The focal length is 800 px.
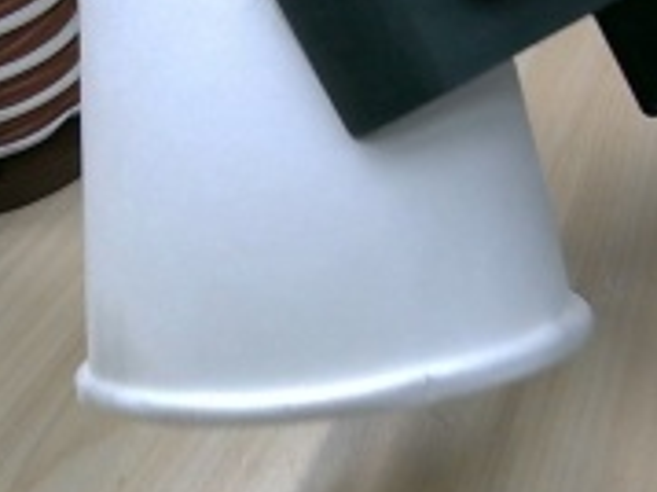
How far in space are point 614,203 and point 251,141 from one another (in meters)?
0.18

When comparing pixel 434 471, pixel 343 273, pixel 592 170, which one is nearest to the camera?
pixel 343 273

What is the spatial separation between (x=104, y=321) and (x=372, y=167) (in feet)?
0.14

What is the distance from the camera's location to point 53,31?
0.26 meters

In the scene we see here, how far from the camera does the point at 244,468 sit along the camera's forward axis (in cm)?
19.1

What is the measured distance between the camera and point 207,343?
0.10m

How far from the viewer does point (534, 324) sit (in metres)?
0.10

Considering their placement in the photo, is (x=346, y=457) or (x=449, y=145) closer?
(x=449, y=145)

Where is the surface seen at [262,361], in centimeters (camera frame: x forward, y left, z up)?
(9.7, 0.8, -1.4)

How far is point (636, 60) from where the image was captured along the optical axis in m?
0.15

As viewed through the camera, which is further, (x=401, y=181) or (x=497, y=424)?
(x=497, y=424)

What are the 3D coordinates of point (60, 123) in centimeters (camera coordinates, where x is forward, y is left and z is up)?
(26.9, 9.2, 4.2)

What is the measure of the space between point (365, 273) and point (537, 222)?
1.06 inches

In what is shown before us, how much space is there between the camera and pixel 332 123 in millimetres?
94

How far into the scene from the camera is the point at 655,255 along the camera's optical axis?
0.23 metres

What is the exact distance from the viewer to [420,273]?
0.10m

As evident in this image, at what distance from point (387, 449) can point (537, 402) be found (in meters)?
0.04

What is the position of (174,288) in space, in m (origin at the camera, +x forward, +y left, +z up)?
(0.099, 0.019, -0.005)

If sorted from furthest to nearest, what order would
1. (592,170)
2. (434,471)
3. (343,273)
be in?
(592,170) → (434,471) → (343,273)

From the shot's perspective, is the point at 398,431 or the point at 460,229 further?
the point at 398,431

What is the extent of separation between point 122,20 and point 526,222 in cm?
5.8

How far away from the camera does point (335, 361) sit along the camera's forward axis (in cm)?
9.6

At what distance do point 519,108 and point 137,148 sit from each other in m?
0.05
